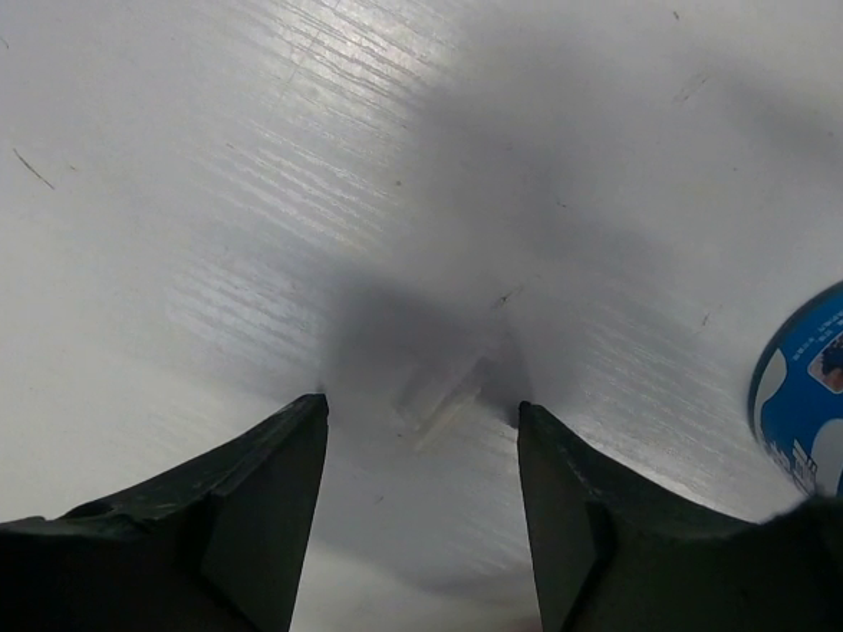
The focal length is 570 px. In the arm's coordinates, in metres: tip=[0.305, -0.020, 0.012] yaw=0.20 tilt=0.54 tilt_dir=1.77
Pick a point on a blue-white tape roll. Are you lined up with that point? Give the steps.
Blue-white tape roll: at (825, 387)
Where the gripper would land: (419, 403)
Error right in the picture ~ 0.088 m
Error up in the picture ~ 0.019 m
Picture right, in the arm's axes = (cos(yaw), sin(yaw)) = (cos(0.20), sin(0.20)) = (0.980, 0.199)
Picture up, in the arm's axes = (-sin(yaw), cos(yaw)) = (-0.199, 0.980)
Move = error right * picture right + error up * picture up = 0.088 * (0.980, 0.199) + 0.019 * (-0.199, 0.980) = (0.082, 0.036) m
Goal = tip + move = (0.305, -0.020) + (0.082, 0.036) = (0.387, 0.016) m
Distance to move = sqrt(0.082**2 + 0.036**2) = 0.090 m
Lined up (within 0.02 m)? 0.090 >= 0.02, so no
